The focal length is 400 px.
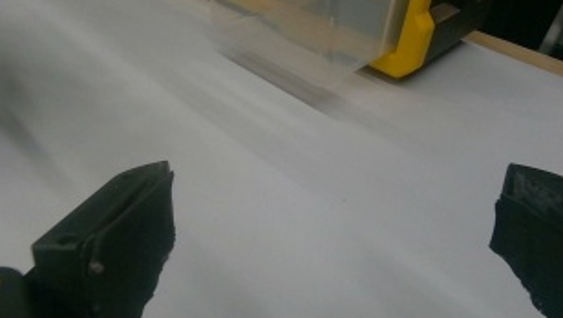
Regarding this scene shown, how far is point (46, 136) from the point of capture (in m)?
0.234

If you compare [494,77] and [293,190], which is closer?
[293,190]

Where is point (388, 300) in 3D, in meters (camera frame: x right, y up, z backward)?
(0.046, -0.060, -0.167)

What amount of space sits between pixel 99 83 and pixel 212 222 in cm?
15.3

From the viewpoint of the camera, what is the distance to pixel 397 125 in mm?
270

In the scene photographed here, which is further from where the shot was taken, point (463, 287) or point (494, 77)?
point (494, 77)

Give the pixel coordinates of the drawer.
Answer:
(309, 6)

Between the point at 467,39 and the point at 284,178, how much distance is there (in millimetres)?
294

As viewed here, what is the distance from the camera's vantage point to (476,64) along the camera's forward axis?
1.160ft

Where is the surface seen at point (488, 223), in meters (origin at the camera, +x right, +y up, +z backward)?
(0.110, -0.034, -0.206)

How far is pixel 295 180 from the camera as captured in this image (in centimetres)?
22.0

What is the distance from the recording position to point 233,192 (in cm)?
20.9

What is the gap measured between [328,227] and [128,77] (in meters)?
0.188

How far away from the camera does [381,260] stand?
183mm

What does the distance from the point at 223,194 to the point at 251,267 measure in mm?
47

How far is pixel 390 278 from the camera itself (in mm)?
175

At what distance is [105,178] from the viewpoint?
21.1 cm
